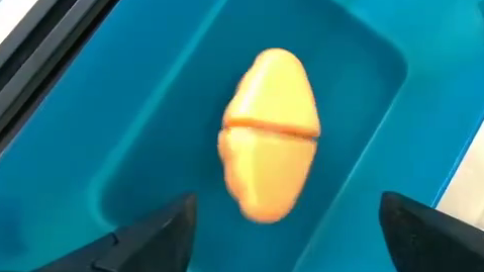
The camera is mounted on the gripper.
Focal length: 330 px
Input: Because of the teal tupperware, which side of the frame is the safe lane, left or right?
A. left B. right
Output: B
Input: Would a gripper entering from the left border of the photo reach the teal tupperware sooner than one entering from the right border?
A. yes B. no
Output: A
